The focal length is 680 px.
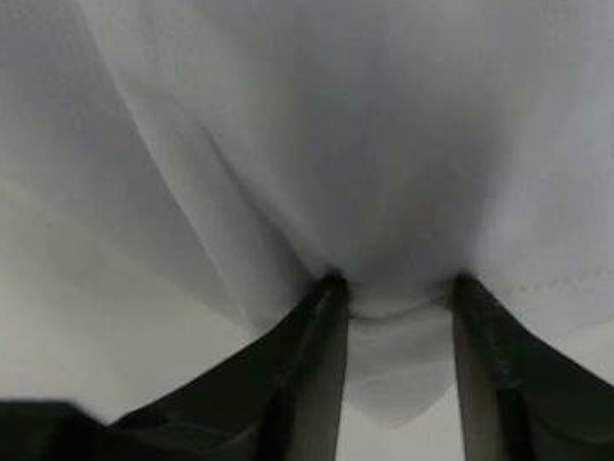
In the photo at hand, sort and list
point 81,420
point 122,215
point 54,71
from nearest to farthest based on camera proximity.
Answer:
point 81,420 → point 54,71 → point 122,215

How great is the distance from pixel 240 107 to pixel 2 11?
3.7 centimetres

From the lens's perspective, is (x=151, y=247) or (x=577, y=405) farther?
(x=151, y=247)

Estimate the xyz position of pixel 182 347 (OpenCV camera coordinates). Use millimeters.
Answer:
(-28, 27, 163)

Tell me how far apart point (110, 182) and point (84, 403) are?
7.6 cm

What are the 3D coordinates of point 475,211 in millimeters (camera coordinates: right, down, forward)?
(34, -4, 135)

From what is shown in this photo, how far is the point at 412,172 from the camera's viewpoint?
0.13 metres

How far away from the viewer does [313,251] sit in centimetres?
14.1

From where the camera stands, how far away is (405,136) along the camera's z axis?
120 millimetres

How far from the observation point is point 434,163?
0.410 feet

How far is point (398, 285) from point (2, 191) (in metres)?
0.08

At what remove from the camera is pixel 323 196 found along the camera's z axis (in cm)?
13.0

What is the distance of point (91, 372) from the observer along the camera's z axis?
166 millimetres

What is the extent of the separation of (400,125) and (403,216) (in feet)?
0.07

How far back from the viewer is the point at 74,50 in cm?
10.5

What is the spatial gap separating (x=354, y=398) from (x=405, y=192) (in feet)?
0.25

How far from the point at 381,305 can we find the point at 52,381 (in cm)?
7.9

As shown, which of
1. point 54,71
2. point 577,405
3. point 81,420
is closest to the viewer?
point 81,420

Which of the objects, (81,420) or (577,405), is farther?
(577,405)

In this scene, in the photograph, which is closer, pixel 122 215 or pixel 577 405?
pixel 577 405

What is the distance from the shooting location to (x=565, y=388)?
8.0 centimetres

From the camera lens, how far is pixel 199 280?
0.473ft

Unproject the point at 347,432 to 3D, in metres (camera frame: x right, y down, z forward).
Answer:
(0.013, 0.061, 0.206)
